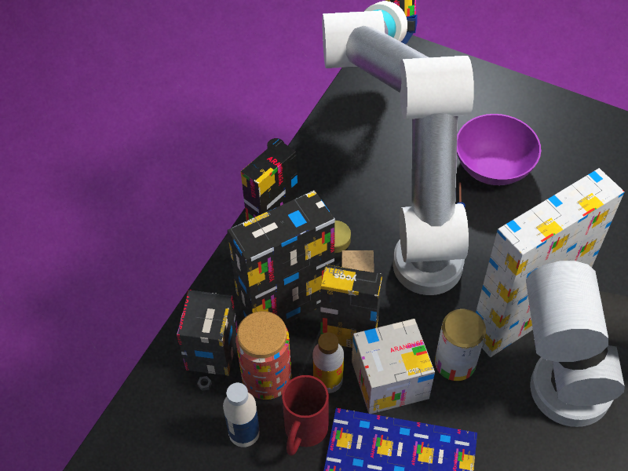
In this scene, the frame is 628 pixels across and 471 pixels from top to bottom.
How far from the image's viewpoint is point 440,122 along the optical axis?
143.1 centimetres

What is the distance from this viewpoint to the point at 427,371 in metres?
1.418

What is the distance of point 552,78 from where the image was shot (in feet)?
9.070

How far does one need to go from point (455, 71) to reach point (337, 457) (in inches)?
23.61

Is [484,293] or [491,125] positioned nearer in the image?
[484,293]

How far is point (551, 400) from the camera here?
1456 mm

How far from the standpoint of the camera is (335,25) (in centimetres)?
156.9

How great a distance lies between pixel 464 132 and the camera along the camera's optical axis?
5.721ft

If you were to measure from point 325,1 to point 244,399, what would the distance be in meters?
1.877

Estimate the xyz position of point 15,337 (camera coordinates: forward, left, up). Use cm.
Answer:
(230.5, 72.1, -24.6)

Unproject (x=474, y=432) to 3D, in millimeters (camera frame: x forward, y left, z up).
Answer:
(1450, -244, -300)

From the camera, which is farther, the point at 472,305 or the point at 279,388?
the point at 472,305

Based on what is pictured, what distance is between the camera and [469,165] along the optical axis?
1747 millimetres

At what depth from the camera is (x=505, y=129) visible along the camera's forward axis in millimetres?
1763

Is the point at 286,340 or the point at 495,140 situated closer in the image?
the point at 286,340

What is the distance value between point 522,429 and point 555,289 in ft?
0.989

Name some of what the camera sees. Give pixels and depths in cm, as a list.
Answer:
- bottle [329, 362]: 142.4 cm

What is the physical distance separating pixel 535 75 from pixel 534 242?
1.589 metres
